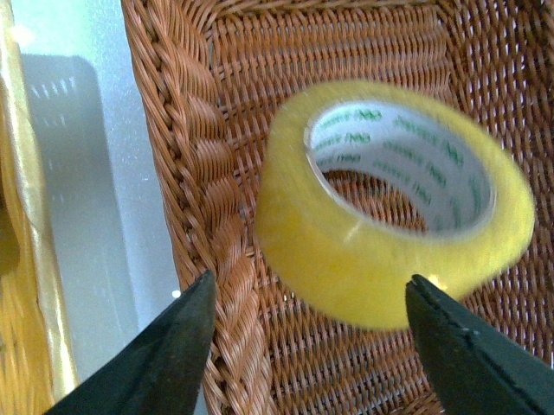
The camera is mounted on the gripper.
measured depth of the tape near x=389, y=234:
120 mm.
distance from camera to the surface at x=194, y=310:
82 mm.
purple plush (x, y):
No purple plush in view.
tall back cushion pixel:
Not in the image.
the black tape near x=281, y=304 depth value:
Not visible.
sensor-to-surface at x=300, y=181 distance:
127 mm.
